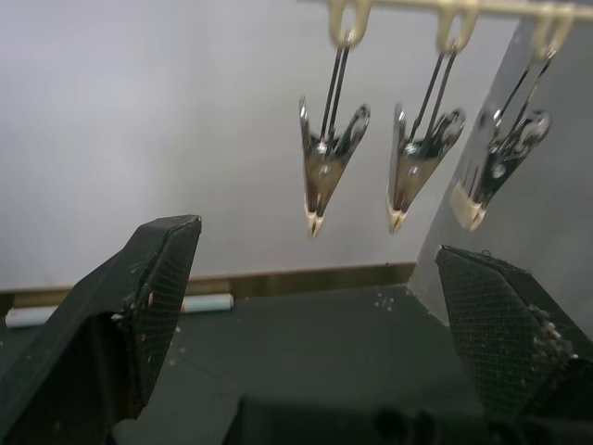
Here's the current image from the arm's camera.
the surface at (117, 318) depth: 6.2 cm
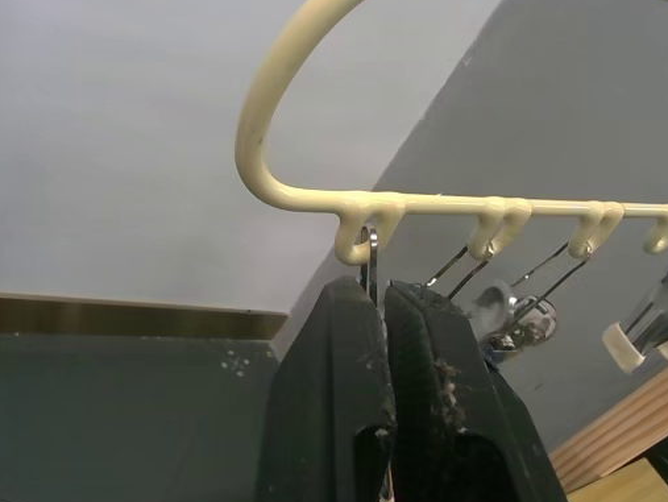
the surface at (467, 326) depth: 7.9 cm
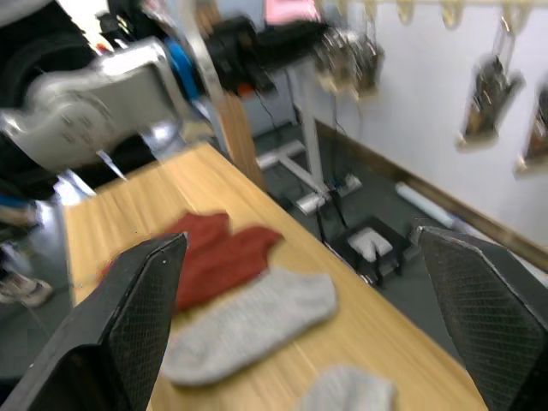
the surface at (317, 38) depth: 27.1 cm
